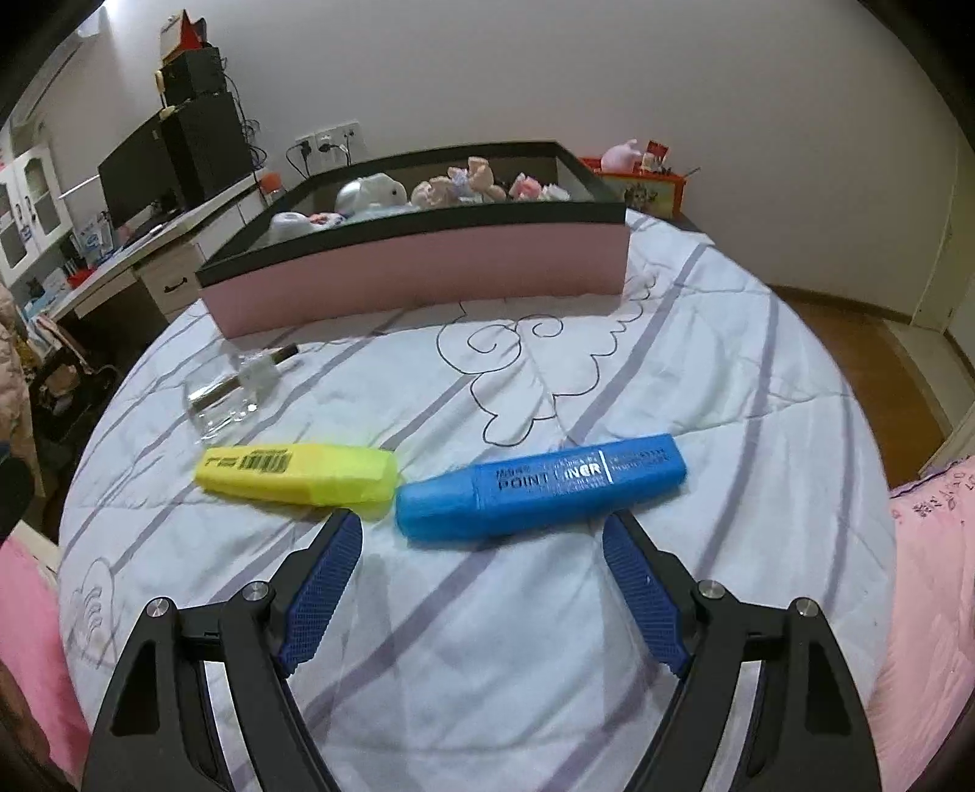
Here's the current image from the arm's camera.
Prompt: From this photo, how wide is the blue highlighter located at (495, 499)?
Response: 2.4 centimetres.

